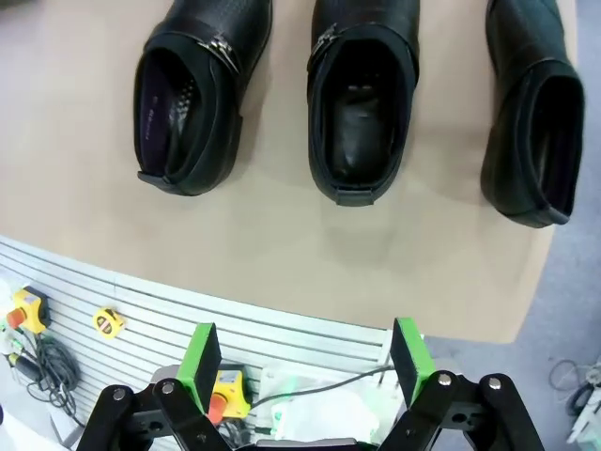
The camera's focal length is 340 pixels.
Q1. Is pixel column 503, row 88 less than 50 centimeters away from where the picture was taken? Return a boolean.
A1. true

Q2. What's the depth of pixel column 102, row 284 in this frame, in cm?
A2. 55.8

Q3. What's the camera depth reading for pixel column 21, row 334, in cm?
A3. 59.3

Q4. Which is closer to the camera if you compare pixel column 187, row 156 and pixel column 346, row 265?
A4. pixel column 187, row 156

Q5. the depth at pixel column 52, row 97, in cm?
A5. 33.4

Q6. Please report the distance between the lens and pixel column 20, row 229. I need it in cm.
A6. 39.5

